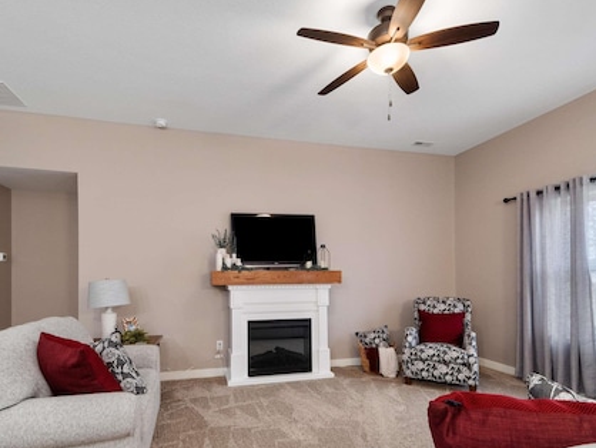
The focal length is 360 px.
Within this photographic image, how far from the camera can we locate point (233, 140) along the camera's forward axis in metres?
4.30

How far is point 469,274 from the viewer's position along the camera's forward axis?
4587 mm

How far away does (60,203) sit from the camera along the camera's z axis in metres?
4.68

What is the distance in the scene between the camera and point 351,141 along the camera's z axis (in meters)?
4.55

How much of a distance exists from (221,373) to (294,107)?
290 cm

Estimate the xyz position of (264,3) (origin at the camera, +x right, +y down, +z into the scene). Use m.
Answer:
(-0.20, -1.27, 2.30)

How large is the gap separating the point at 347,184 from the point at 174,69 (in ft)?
7.89

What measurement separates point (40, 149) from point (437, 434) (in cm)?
430

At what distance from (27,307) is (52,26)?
3520 mm

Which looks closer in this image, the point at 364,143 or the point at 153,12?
the point at 153,12

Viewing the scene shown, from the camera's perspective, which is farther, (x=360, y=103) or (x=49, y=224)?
(x=49, y=224)

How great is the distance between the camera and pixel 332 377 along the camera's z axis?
382cm

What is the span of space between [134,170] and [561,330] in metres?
4.56

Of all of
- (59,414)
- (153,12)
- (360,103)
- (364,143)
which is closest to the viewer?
(59,414)

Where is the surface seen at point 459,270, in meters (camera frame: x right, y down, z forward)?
(2.14, 0.64, 4.76)

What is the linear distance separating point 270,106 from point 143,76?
112cm

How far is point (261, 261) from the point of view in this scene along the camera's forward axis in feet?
13.5

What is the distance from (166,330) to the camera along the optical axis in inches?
150

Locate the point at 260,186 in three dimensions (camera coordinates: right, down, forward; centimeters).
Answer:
(-44, -41, 431)

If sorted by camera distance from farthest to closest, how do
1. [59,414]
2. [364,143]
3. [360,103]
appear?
[364,143], [360,103], [59,414]

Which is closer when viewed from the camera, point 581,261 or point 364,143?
point 581,261

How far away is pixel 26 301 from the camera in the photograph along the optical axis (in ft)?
14.5

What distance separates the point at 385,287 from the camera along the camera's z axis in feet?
15.1
